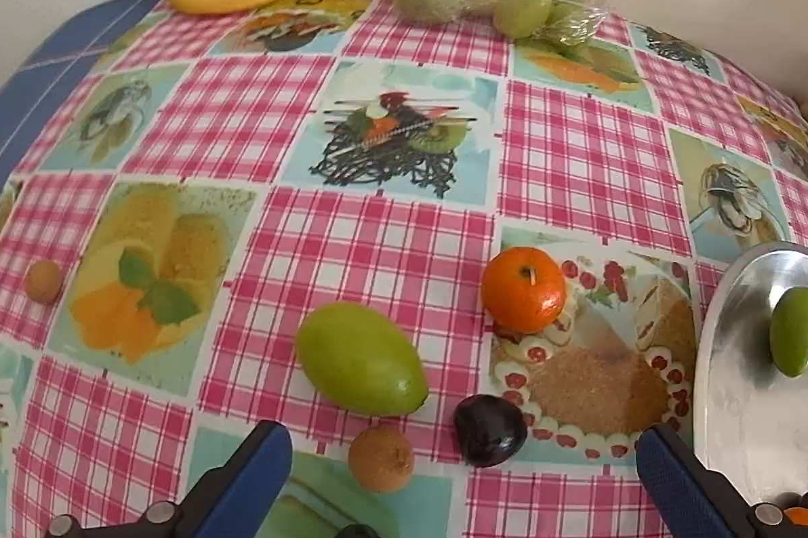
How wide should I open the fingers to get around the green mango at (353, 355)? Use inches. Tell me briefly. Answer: I'd estimate 2.0 in.
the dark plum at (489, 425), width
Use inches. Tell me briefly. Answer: Maybe 1.0 in.
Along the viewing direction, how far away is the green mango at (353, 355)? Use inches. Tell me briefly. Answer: It's 5.5 in away.
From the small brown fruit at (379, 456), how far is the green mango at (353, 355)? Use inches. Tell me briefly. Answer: Straight line: 1.5 in.
